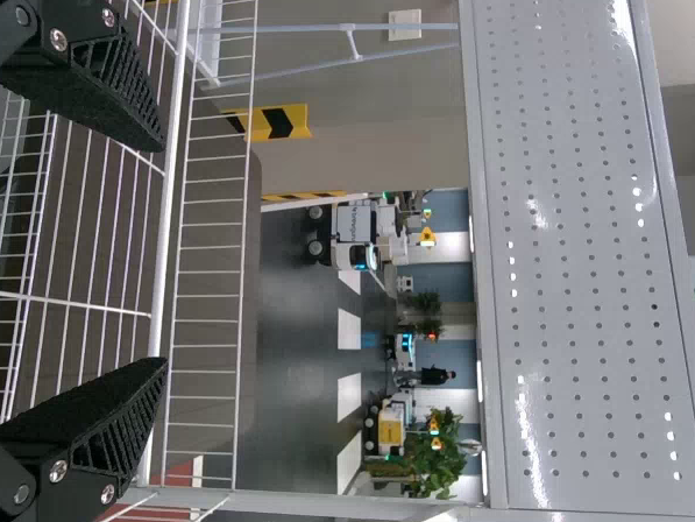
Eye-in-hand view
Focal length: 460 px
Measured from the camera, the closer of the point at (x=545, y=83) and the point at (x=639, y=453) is the point at (x=639, y=453).
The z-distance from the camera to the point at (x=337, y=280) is 637cm.
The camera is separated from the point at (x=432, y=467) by 780cm.
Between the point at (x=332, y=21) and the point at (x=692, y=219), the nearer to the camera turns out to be the point at (x=332, y=21).
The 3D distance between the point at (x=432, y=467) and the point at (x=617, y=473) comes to 819cm.
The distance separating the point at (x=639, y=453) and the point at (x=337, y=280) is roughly 598cm.
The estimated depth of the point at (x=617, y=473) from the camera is 40cm.
